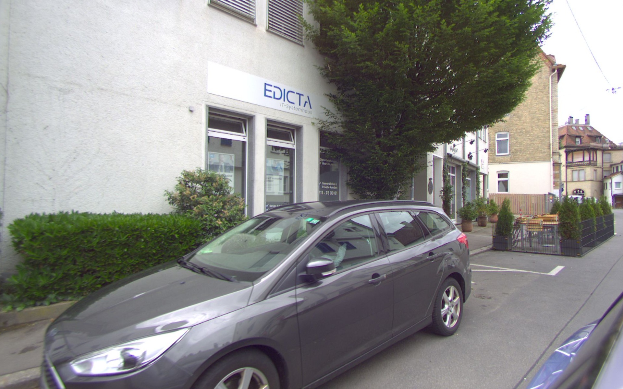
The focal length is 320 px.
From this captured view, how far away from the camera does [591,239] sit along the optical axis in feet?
28.7

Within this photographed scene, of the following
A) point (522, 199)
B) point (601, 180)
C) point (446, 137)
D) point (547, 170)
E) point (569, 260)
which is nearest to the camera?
point (569, 260)

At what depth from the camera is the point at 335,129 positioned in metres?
8.47

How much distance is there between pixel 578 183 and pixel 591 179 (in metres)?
2.12

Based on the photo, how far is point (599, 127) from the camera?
208ft

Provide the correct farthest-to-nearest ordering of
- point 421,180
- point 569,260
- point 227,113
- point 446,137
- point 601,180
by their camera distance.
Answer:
point 601,180 > point 421,180 > point 446,137 > point 569,260 > point 227,113

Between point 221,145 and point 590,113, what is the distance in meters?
82.0

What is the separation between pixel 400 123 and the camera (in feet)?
27.8

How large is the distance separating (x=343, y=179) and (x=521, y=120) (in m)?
25.9

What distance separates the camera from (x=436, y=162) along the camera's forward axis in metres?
13.4

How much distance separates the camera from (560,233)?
8575 millimetres

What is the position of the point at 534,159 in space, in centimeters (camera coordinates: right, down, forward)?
(1897, -247, 2690)

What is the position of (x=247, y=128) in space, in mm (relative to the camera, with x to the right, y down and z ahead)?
(-1315, -1317, 7093)

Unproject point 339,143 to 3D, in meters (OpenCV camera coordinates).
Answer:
(0.82, -1.15, 8.20)

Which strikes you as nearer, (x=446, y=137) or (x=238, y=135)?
(x=238, y=135)

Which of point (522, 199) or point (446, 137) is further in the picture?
point (522, 199)

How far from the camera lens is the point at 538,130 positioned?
2685 centimetres

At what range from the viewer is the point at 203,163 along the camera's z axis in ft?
20.3

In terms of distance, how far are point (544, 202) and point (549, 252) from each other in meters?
18.8

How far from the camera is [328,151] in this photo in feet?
28.5

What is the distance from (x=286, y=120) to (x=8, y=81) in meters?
4.76

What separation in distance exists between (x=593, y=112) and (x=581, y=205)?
246ft

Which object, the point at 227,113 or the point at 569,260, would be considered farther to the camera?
the point at 569,260
